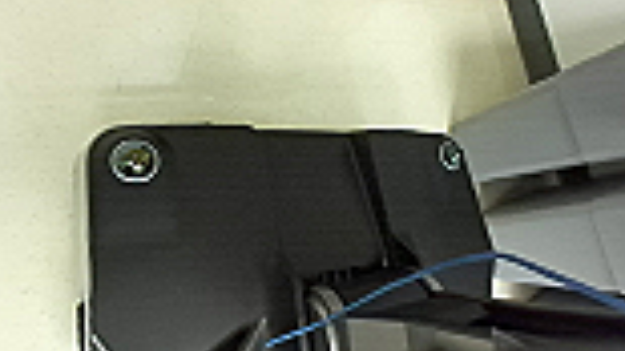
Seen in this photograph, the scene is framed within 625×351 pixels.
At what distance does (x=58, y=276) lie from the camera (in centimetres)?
63.4

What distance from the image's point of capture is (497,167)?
1.032 meters

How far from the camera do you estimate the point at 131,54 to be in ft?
2.515

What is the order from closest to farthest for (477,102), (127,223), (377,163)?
(127,223)
(377,163)
(477,102)

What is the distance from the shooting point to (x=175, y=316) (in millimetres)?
431

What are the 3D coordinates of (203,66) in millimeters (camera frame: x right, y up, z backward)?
(-245, 246, -835)

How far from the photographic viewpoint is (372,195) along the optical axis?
61.6cm

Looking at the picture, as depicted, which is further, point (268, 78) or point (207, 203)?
point (268, 78)

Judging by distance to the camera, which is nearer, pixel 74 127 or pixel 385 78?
pixel 74 127

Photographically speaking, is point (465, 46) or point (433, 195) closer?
point (433, 195)

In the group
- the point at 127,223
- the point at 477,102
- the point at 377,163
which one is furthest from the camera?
the point at 477,102

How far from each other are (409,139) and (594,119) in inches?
18.04

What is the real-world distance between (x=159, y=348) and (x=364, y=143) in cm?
42.9

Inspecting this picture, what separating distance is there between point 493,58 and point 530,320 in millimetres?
1250

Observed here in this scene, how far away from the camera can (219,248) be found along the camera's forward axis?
0.468 m

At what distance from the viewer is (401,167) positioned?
640 mm

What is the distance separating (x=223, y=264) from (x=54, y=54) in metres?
0.565

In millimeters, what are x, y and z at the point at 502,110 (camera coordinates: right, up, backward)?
(514, 175, -987)

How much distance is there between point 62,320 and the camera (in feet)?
2.036

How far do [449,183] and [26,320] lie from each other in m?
0.762

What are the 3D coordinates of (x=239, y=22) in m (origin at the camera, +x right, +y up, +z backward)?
(-0.177, 0.374, -0.902)

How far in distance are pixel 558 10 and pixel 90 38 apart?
1.402m

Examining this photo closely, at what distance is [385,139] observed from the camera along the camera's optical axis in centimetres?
64.6
